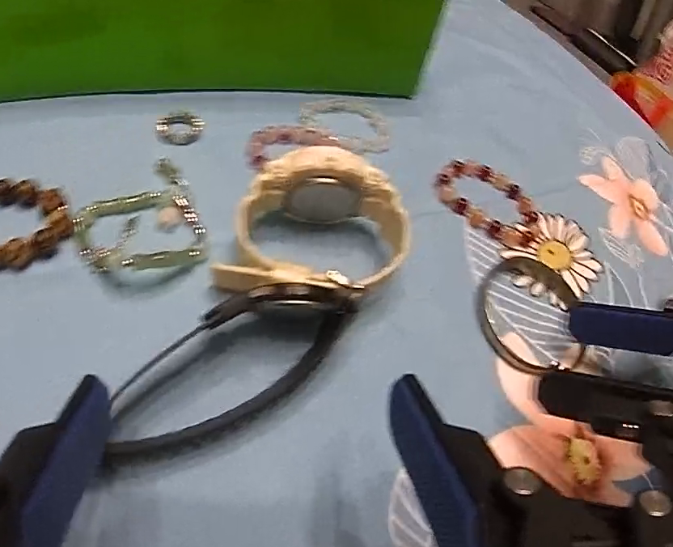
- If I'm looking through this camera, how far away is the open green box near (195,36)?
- I'd say 9.1 inches.
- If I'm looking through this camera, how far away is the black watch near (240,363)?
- I'd say 6.7 inches.
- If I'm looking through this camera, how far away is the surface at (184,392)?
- I'd say 6.2 inches.
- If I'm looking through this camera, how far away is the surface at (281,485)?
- I'd say 5.8 inches.
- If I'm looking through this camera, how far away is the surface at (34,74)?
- I'd say 8.5 inches.
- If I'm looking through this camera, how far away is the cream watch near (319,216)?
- I'd say 8.2 inches.
